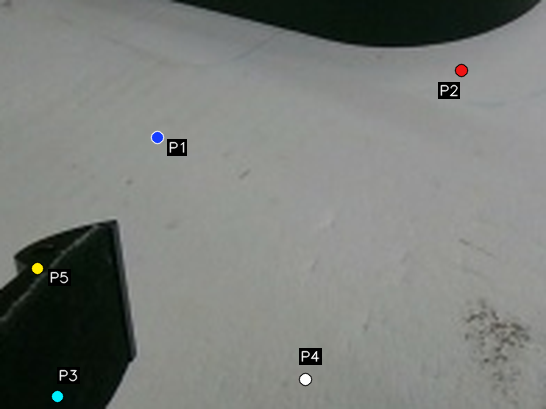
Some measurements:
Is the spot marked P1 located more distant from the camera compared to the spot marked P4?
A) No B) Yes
B
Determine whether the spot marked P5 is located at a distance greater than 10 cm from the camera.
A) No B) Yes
A
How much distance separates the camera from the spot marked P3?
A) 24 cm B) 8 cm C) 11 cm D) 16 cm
B
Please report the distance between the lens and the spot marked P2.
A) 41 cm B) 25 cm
B
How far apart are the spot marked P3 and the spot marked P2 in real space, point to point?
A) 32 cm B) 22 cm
B
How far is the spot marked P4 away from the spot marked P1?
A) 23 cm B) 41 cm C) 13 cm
C
